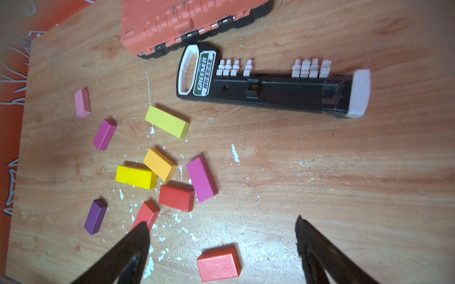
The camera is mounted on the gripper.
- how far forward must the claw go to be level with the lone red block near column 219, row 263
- 6.4 cm
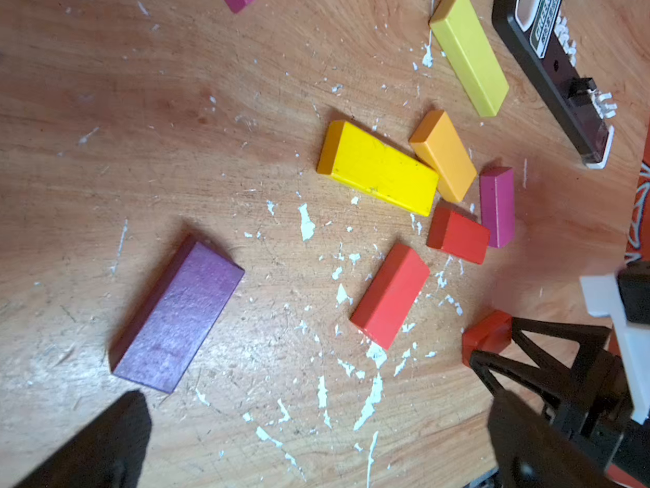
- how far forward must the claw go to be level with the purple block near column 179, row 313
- 5.3 cm
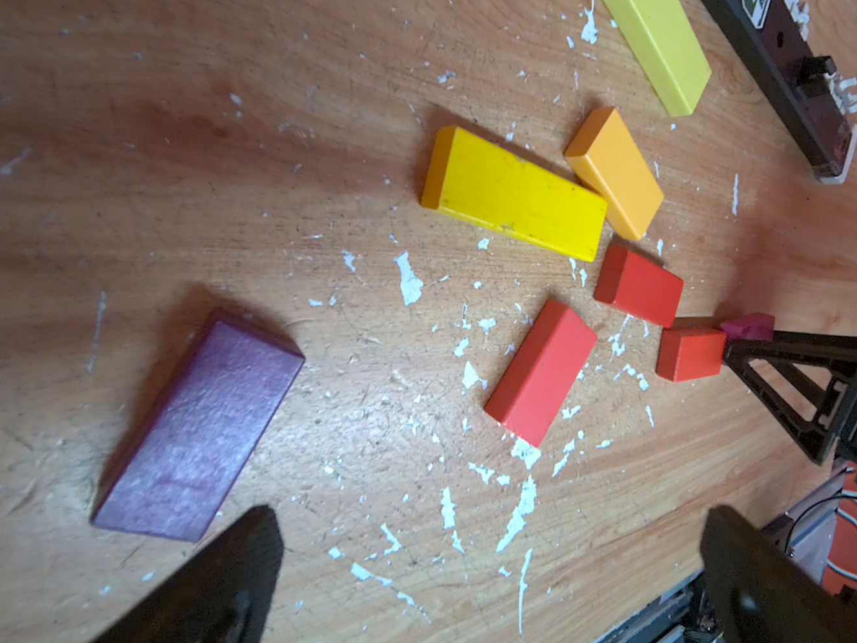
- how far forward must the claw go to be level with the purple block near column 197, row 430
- 3.1 cm
